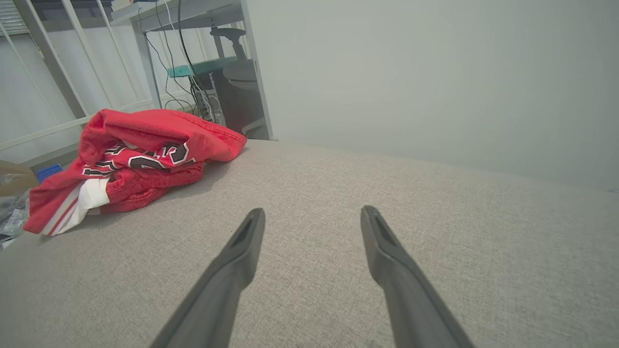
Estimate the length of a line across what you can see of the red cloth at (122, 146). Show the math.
Physical size ≈ 13.3 cm
Endpoints: (111, 110), (142, 206)
Size in the image = √((142 - 111)² + (206 - 110)²) = 101 px
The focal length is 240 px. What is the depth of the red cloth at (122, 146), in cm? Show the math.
Distance from the camera = focal length · physical size / size in the image = 240 · 13.3 / 101 = 31.6 cm
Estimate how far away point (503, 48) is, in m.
0.430
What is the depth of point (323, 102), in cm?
67.4
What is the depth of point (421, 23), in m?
0.473
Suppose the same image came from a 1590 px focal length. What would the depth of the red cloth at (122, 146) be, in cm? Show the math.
Distance from the camera = focal length · physical size / size in the image = 1590 · 13.3 / 101 = 209.4 cm
